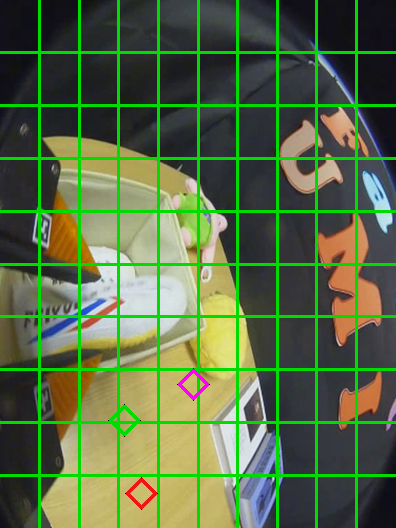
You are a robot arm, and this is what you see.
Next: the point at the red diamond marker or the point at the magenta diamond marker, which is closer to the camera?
The point at the red diamond marker.
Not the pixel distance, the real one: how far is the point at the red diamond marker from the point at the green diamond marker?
Around 5.0 inches.
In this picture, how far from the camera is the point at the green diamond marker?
Around 9.9 inches.
